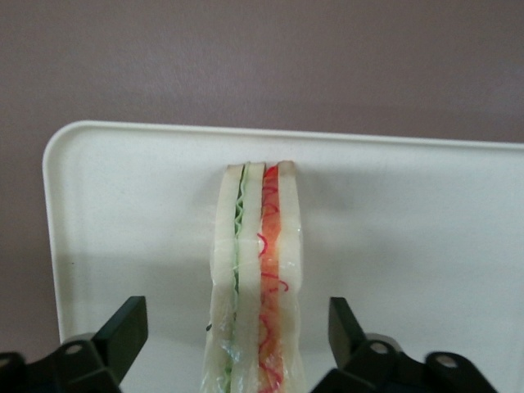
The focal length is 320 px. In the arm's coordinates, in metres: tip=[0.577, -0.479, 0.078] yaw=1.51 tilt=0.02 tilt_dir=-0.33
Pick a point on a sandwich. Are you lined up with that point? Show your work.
Sandwich: at (260, 279)
Where the gripper would land: (240, 302)
Offset right in the picture ≈ 0.010 m
Offset up in the picture ≈ 0.014 m
Picture right, in the arm's axes = (cos(yaw), sin(yaw)) = (cos(1.51), sin(1.51)) = (0.061, 0.998)
Picture up, in the arm's axes = (-sin(yaw), cos(yaw)) = (-0.998, 0.061)
Move = offset right × picture right + offset up × picture up = 0.010 × (0.061, 0.998) + 0.014 × (-0.998, 0.061) = (-0.013, 0.011) m
New position = tip + move = (0.577, -0.479) + (-0.013, 0.011) = (0.564, -0.468) m
Distance to move = √((-0.013)² + 0.011²) = 0.017 m
Lined up (within 0.02 m)? 0.017 < 0.02, so yes
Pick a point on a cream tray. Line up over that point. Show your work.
Cream tray: at (426, 222)
Where the gripper would land: (240, 302)
Offset right in the picture ≈ 0.129 m
Offset up in the picture ≈ 0.023 m
Picture right, in the arm's axes = (cos(yaw), sin(yaw)) = (cos(1.51), sin(1.51)) = (0.061, 0.998)
Picture up, in the arm's axes = (-sin(yaw), cos(yaw)) = (-0.998, 0.061)
Move = offset right × picture right + offset up × picture up = 0.129 × (0.061, 0.998) + 0.023 × (-0.998, 0.061) = (-0.015, 0.130) m
New position = tip + move = (0.577, -0.479) + (-0.015, 0.130) = (0.562, -0.349) m
Distance to move = √((-0.015)² + 0.130²) = 0.131 m
Lined up before the move (within 0.02 m)? 0.131 ≥ 0.02, so no
